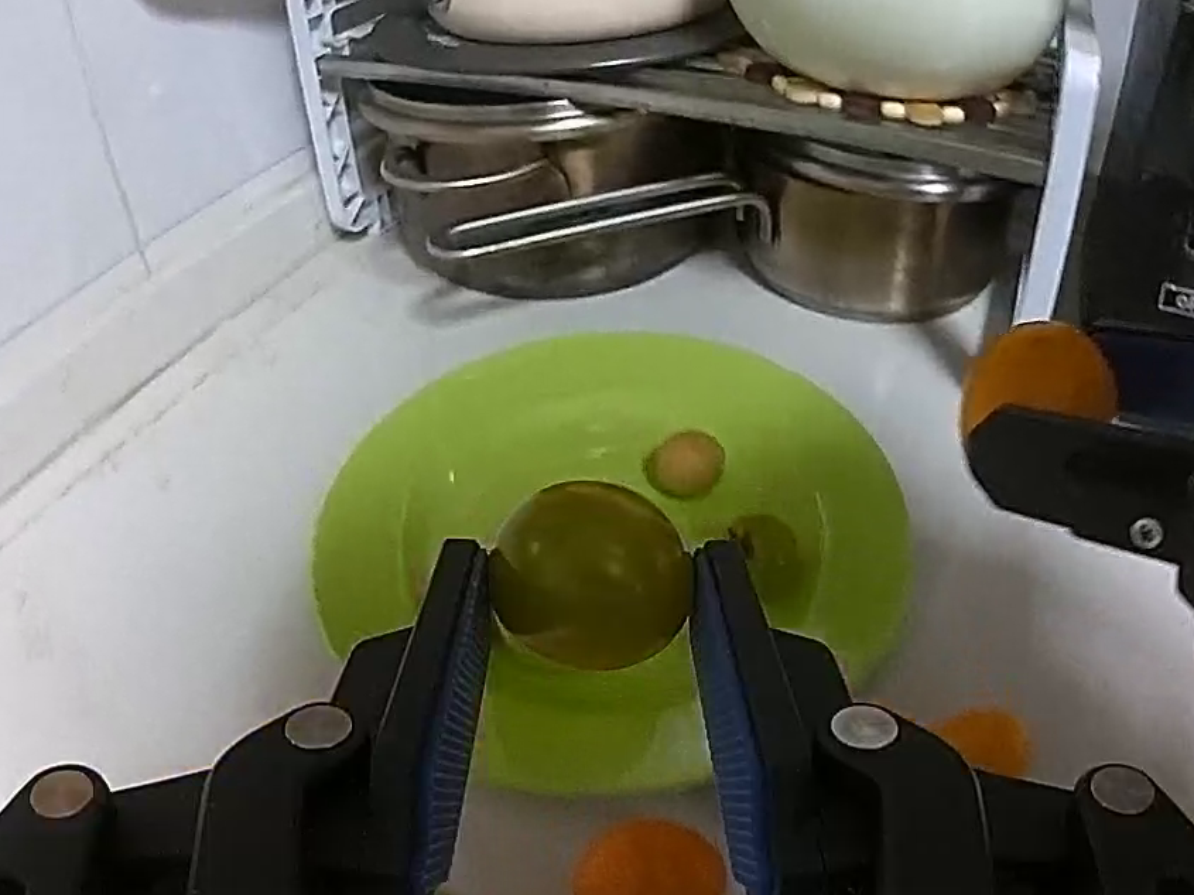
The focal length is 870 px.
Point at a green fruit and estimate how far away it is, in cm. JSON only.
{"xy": [591, 576], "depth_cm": 11.1}
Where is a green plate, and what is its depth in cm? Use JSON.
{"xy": [400, 457], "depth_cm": 35.2}
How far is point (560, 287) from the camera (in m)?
0.46
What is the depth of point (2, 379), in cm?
35.5
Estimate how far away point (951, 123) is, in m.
0.33
